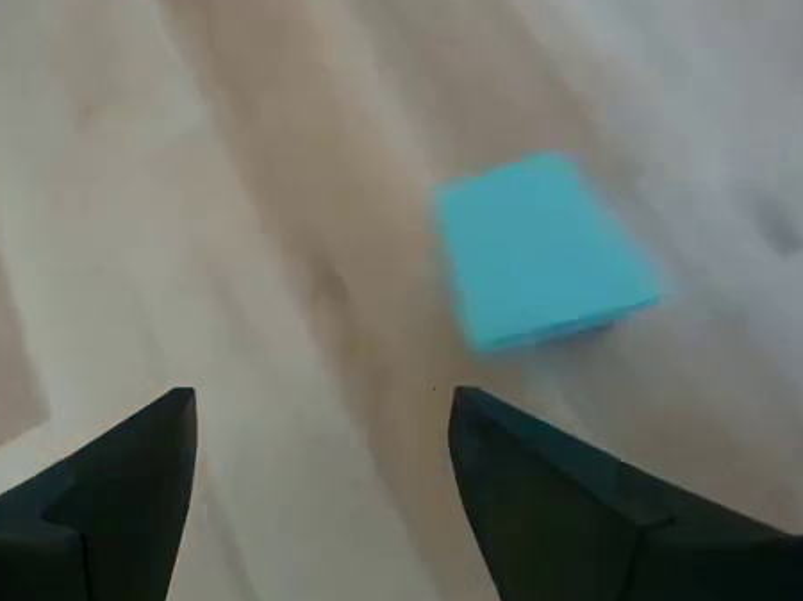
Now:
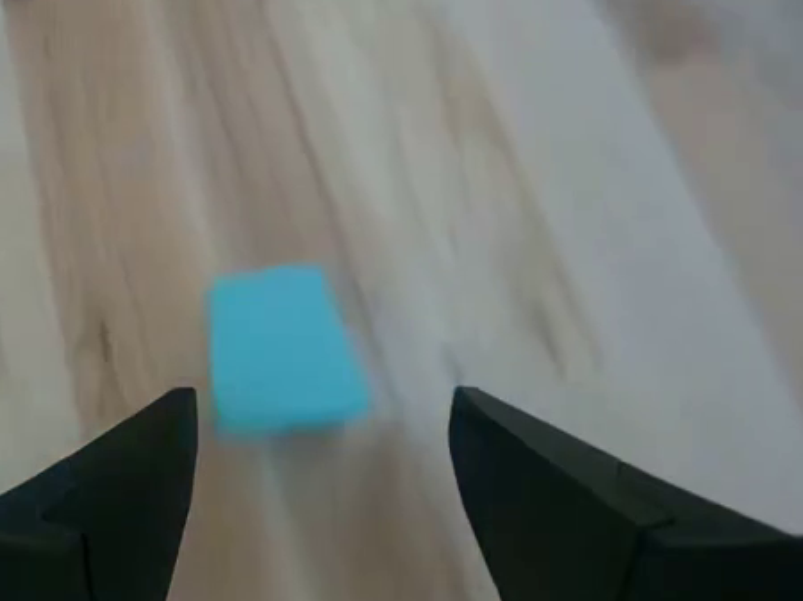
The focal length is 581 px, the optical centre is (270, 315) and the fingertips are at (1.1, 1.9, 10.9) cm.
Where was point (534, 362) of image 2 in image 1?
out of view
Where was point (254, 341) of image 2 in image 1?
[500, 244]
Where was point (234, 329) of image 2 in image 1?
[473, 236]
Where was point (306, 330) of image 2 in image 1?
[559, 220]
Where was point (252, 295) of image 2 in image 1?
[483, 198]
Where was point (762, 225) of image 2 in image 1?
out of view
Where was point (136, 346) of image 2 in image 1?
[368, 283]
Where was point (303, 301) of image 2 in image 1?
[547, 191]
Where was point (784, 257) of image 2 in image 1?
out of view
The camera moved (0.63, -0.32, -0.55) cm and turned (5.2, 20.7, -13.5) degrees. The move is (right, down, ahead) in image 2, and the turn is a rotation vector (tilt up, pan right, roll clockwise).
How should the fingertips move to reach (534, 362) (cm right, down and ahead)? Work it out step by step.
Match in image 1: out of view, so can't triangulate
Depth ≈ 14.8 cm
Right of the camera = (x - centre x) * depth / focal length = (534 - 270) * 14.8 / 581 = 6.7 cm
Down from the camera = (y - centre y) * depth / focal length = (362 - 315) * 14.8 / 581 = 1.2 cm
Offset = (right, down, depth) - fingertips = (6.7, 1.2, 14.8) - (1.1, 1.9, 10.9) = (5.6, -0.7, 3.9) cm
If I closed now, would that point be between the fingertips? no
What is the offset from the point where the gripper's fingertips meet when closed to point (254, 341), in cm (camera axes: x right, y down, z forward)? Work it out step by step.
Match in image 1: (500, 244)
Lens distortion: small
Without the rotation = (500, 244) rotated by (-5.2, -20.7, 13.5) degrees = (284, 328)
Disparity in x = 284 - 254 = 30 px
Pixels from centre = 284 - 270 = 14 px
Depth = (focal length * move right - pixels from centre * move ahead) / disparity = (581 * 0.63 - 14 * (-0.55)) / 30 = (366.03 - (-7.7)) / 30 = 373.73 / 30 = 12.5 cm
Right of the camera = (x - centre x) * depth / focal length = (254 - 270) * 12.5 / 581 = -0.3 cm
Down from the camera = (y - centre y) * depth / focal length = (341 - 315) * 12.5 / 581 = 0.6 cm
Offset = (right, down, depth) - fingertips = (-0.3, 0.6, 12.5) - (1.1, 1.9, 10.9) = (-1.4, -1.3, 1.6) cm
If I closed now, would that point be between the fingertips? no
